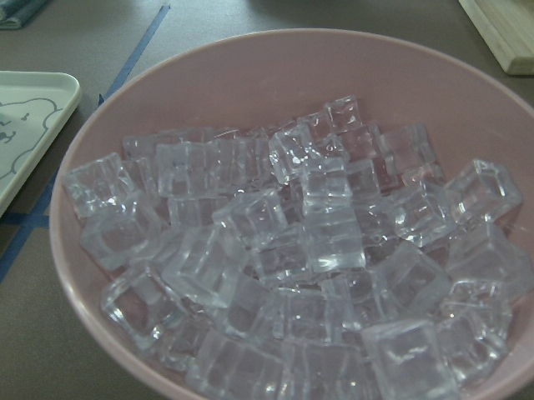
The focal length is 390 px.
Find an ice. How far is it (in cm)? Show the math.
Location: (410, 368)
Edges: (376, 375), (440, 354)
Size in the image = √((440 - 376)² + (375 - 354)²) = 67 px
Real size ≈ 2.2 cm
Depth = focal length × real size / size in the image = 390 × 2.2 / 67 = 12.8 cm
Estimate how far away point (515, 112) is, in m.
0.169
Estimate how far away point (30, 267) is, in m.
0.237
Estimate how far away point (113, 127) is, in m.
0.192
